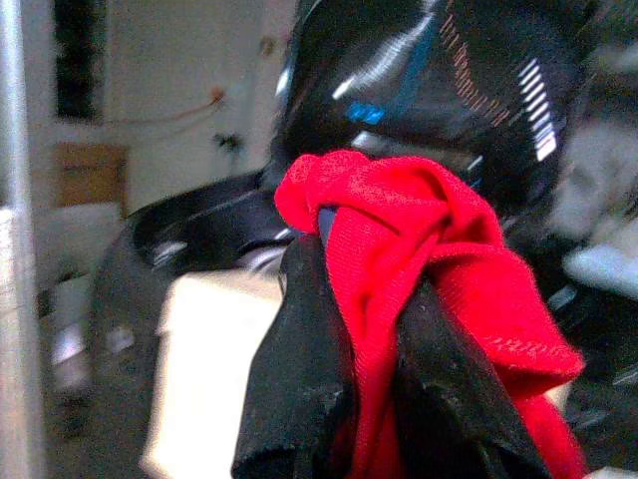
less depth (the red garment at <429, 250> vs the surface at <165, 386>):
the red garment at <429, 250>
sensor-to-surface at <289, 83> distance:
62.7 cm
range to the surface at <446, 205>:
7.8 cm
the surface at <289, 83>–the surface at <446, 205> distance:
60.1 cm
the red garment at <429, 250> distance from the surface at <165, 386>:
36.3 cm
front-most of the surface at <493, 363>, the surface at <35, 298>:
the surface at <493, 363>
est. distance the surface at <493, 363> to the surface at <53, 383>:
50.2 cm
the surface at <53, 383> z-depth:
43.3 cm
